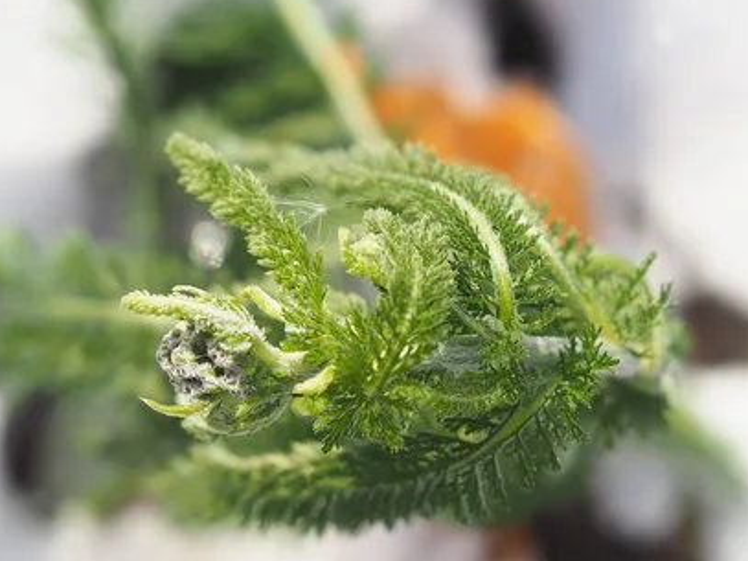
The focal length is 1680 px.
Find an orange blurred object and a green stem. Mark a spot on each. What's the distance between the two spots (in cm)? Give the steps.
Orange blurred object: pixel (497, 140), depth ≈ 21.3 cm
Green stem: pixel (131, 96), depth ≈ 19.7 cm
Difference across the image ≈ 4.4 cm
Depth difference = 21.3 - 19.7 = 1.6 cm
Straight-line distance = √(difference across the image² + depth difference²) = √(4.4² + 1.6²) = 4.7 cm
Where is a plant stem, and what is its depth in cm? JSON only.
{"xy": [313, 37], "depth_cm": 20.4}
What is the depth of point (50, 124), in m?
0.210
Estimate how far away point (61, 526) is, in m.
0.212
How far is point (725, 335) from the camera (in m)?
0.237
